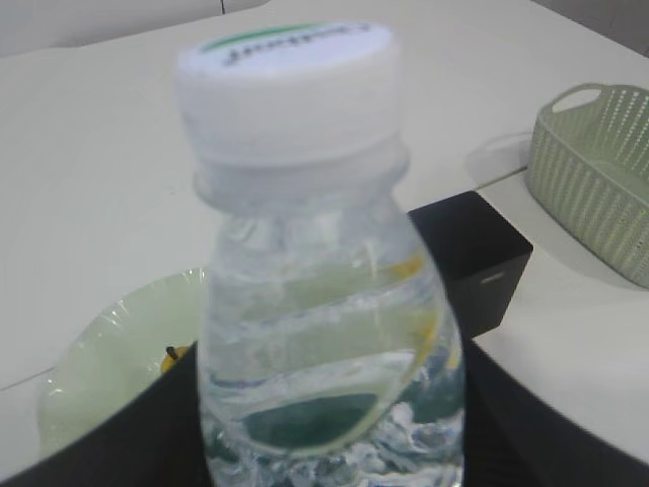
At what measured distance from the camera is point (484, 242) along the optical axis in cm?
37.0

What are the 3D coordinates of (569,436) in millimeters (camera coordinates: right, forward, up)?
(36, 73, -31)

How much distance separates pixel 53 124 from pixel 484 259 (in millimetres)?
583

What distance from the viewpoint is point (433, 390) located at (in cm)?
11.3

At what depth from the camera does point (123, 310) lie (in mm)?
395

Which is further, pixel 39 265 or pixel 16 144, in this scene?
pixel 16 144

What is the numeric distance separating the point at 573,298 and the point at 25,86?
762 millimetres

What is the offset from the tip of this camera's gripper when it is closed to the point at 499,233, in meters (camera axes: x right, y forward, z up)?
(0.129, 0.256, 0.026)

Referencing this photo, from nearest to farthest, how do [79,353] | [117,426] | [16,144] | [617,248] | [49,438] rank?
[117,426] → [49,438] → [79,353] → [617,248] → [16,144]

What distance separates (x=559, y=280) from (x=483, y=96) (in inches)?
12.70

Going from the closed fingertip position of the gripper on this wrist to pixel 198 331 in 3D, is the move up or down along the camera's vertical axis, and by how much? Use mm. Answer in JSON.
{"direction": "down", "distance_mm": 56}

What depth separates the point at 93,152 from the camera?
0.618 m

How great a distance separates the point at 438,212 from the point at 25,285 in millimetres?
388

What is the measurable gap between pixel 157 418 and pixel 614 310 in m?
0.469

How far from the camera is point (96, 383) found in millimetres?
367

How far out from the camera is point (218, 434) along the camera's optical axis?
98 mm

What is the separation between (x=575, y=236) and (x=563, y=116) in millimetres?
132

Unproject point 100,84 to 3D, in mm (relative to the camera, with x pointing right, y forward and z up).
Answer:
(-326, 731, 206)

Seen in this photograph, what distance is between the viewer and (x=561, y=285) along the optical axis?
47.0 cm

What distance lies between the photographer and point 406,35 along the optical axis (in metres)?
0.835

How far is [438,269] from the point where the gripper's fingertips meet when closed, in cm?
24.9

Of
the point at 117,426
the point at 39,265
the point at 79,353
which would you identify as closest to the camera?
the point at 117,426

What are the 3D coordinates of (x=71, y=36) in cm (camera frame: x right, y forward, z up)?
(-41.4, 82.2, 31.1)

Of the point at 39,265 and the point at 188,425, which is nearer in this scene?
the point at 188,425

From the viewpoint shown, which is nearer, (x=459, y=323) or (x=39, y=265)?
(x=459, y=323)

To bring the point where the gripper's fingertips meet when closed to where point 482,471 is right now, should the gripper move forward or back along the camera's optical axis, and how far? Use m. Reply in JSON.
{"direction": "back", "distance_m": 0.037}

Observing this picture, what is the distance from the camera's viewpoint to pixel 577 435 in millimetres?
74
